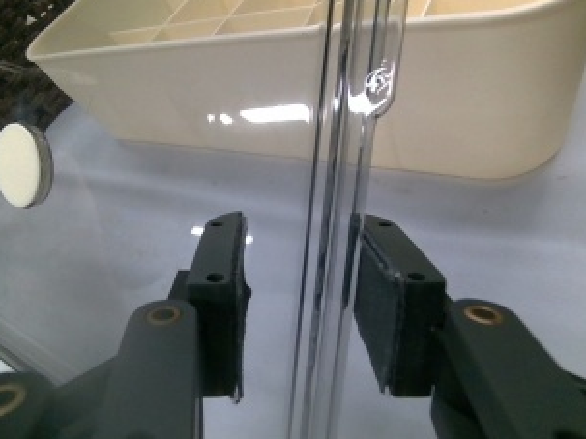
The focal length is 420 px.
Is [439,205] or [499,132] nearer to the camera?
[499,132]

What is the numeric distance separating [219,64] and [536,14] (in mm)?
116

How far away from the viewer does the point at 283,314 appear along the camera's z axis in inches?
6.62

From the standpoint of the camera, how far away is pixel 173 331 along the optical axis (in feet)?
0.210

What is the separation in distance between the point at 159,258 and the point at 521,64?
172mm

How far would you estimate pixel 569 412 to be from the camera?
5.1 cm

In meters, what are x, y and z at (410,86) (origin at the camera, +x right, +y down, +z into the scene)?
(0.040, -0.046, 0.147)

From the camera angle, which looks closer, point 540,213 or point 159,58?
point 540,213

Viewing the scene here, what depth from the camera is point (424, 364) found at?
0.077 m

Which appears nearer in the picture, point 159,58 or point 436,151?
point 436,151

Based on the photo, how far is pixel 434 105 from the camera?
15.1 centimetres

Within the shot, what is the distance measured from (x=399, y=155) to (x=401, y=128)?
0.054 feet

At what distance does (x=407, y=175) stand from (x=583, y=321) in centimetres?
8.4

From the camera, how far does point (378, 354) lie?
0.082m

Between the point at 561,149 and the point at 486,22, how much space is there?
0.261 feet

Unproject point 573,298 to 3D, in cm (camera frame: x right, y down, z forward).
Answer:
(8.8, 2.5, 13.9)

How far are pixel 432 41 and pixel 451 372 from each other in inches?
3.93

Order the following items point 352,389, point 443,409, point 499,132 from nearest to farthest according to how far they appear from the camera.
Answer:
point 443,409 → point 352,389 → point 499,132

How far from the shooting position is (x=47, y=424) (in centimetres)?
5.2

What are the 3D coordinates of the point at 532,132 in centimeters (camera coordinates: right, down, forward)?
(8.2, -3.0, 15.1)

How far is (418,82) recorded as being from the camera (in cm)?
14.5

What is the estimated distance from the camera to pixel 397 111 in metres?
0.158

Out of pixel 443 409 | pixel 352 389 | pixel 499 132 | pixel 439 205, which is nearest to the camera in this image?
pixel 443 409
